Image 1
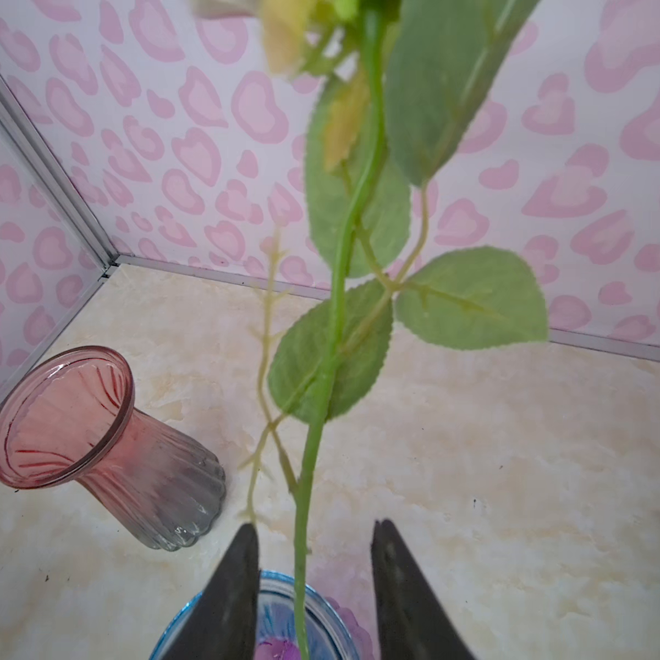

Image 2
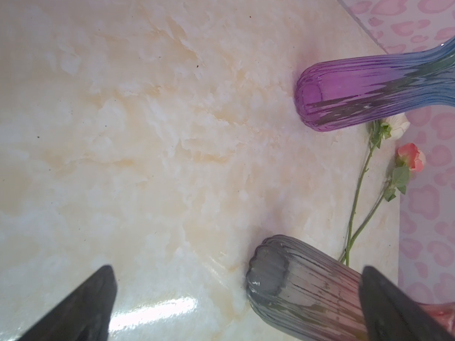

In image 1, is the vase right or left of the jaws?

left

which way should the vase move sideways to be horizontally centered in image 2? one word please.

left

